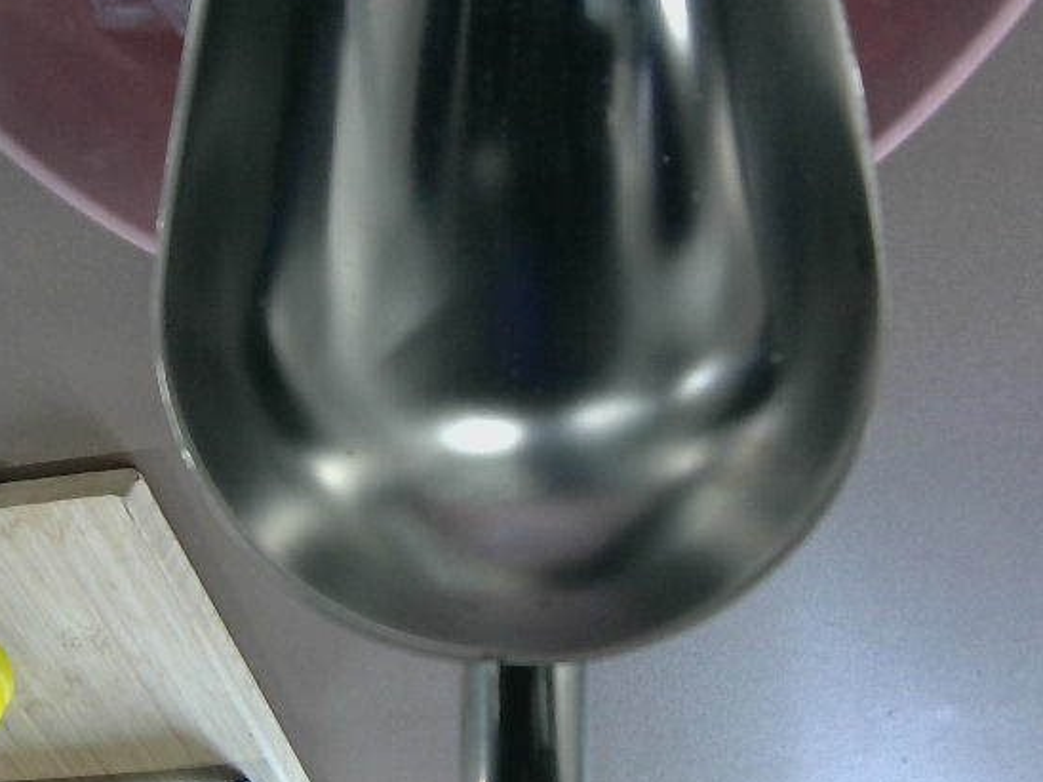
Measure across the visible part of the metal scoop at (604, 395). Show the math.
Real span ≈ 11.0 cm
Edge pixels: (164, 395), (868, 395)
Apparent span = 868 - 164 = 704 px
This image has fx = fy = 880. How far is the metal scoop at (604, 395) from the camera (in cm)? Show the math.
Distance from the camera = focal length * real span / apparent span = 880 * 11.0 / 704 = 13.8 cm
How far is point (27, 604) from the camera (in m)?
0.349
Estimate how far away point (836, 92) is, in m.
0.131
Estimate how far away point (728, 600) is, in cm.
13.7
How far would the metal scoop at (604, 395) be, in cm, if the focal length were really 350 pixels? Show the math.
Distance from the camera = focal length * real span / apparent span = 350 * 11.0 / 704 = 5.5 cm
